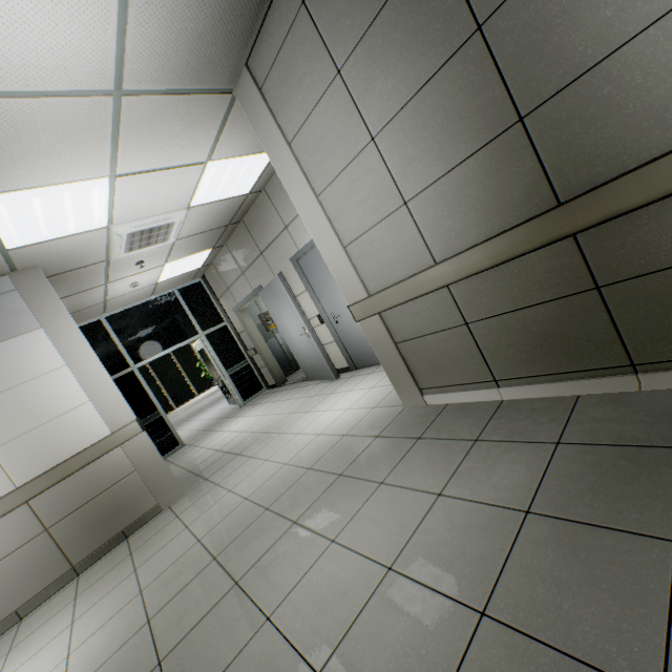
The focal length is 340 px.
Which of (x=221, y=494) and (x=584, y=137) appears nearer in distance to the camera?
(x=584, y=137)

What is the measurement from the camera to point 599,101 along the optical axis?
4.95ft

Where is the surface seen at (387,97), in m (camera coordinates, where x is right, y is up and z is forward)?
(0.33, 1.51, 2.12)

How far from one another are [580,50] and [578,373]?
65.7 inches

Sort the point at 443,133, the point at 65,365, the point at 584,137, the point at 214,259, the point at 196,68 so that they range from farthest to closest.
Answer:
the point at 214,259, the point at 65,365, the point at 196,68, the point at 443,133, the point at 584,137

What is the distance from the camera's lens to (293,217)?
16.8ft

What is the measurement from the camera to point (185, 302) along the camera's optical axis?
8.09m

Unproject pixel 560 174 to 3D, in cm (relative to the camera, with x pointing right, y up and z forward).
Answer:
(115, 82, 172)

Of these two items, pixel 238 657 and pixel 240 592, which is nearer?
pixel 238 657

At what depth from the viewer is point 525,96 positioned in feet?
5.49

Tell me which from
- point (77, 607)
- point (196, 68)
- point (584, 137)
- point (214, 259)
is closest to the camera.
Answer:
point (584, 137)

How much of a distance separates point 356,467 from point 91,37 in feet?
10.9

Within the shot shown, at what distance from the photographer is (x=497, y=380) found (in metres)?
2.52

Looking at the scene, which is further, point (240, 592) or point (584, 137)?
point (240, 592)

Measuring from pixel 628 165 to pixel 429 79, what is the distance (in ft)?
3.69

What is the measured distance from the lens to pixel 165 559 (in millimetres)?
2949

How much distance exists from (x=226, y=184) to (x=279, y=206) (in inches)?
36.7

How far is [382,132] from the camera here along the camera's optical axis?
7.39 feet

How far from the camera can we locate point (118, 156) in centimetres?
298

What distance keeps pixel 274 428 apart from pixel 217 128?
3828mm

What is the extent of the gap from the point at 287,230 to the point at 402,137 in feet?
11.3

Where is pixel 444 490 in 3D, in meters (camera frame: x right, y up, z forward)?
(0.63, -0.90, 1.95)

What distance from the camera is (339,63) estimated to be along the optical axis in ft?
7.35
